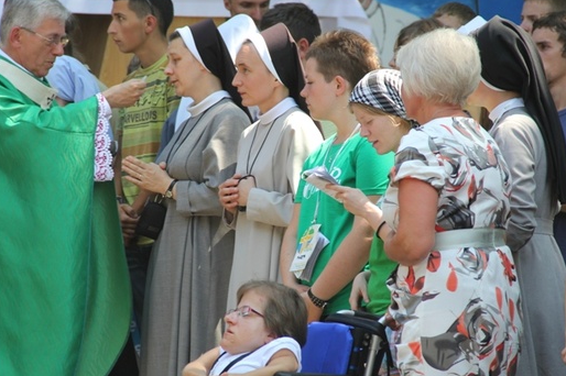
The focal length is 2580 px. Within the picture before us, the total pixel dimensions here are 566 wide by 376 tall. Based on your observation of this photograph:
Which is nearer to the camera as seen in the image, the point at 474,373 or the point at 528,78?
the point at 474,373

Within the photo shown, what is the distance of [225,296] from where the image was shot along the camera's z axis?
38.4 feet

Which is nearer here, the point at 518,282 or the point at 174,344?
the point at 518,282

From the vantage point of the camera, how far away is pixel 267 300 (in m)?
9.37

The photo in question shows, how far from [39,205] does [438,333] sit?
12.4 ft

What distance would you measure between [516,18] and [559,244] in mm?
6751

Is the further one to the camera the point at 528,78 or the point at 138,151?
the point at 138,151

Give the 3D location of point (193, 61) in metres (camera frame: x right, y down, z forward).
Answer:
(-0.41, -0.59, 11.90)

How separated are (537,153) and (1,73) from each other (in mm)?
3116

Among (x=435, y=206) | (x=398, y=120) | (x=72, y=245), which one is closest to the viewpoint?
(x=435, y=206)

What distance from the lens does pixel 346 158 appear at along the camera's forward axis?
395 inches

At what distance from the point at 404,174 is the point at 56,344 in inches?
144

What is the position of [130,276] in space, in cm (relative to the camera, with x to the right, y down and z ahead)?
(-75, 44, 1271)

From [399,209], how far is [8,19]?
14.2 ft

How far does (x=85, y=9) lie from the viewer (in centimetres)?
1628

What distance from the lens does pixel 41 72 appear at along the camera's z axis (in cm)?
1207

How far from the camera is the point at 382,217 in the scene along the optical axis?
8516mm

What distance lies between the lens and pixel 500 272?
825 centimetres

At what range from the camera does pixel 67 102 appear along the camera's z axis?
531 inches

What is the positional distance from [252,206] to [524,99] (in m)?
1.47

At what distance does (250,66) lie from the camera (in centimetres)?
1128

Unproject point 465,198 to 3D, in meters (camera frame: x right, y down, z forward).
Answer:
(0.57, 0.03, 8.12)

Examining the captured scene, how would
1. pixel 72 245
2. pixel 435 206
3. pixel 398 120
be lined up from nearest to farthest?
1. pixel 435 206
2. pixel 398 120
3. pixel 72 245
